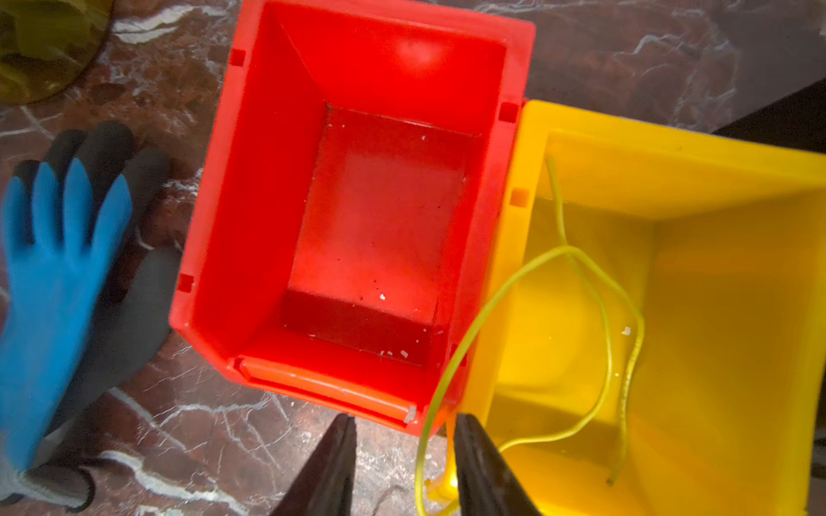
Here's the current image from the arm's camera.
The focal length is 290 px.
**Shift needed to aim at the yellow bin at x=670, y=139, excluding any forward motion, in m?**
right by 0.096; up by 0.077

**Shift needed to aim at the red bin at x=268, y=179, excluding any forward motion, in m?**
left by 0.071; up by 0.056

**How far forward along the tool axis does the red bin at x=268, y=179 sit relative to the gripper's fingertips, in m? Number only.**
0.088

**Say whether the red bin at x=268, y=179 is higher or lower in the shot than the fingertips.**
higher

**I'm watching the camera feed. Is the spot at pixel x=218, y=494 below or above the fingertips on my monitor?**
below

